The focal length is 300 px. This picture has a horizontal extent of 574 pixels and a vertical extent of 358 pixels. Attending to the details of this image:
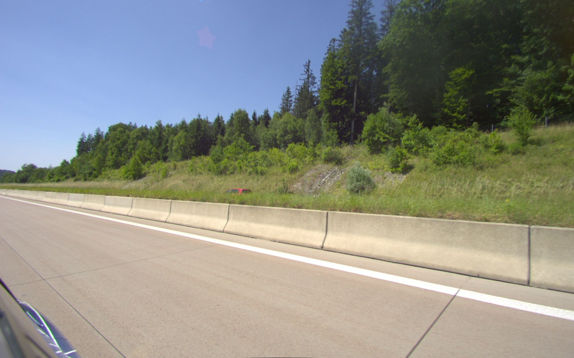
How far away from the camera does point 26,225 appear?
10690 mm

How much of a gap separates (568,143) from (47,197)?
46720 mm

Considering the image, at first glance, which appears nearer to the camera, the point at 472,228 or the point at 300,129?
the point at 472,228

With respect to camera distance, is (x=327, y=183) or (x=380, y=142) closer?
(x=327, y=183)

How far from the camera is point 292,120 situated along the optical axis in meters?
66.0

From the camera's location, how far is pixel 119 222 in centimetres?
1144

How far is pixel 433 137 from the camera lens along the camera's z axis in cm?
3648

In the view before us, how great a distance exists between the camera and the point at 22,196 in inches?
1275

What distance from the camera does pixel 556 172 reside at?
24.6 meters

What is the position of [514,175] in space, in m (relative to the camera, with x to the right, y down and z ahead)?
(20.16, -0.23, 25.95)

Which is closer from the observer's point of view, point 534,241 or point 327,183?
point 534,241

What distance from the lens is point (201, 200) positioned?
33.8 feet

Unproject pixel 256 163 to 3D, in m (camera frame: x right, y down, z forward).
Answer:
(-4.79, -2.61, 53.73)

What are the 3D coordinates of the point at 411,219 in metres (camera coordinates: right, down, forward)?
(2.35, 0.73, 5.44)

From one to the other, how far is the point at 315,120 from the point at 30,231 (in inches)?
2371

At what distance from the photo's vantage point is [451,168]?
30.5 m

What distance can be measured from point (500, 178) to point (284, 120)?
1649 inches

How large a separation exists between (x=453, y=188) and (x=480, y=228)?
24.7 meters

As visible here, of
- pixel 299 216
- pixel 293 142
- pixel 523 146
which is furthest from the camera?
pixel 293 142

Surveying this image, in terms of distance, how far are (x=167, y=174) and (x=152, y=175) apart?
10791mm

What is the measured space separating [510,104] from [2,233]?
56.9 meters

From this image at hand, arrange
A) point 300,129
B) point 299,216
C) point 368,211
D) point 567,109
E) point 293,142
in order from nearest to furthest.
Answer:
point 368,211 < point 299,216 < point 567,109 < point 293,142 < point 300,129

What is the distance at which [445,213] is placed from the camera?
536 cm
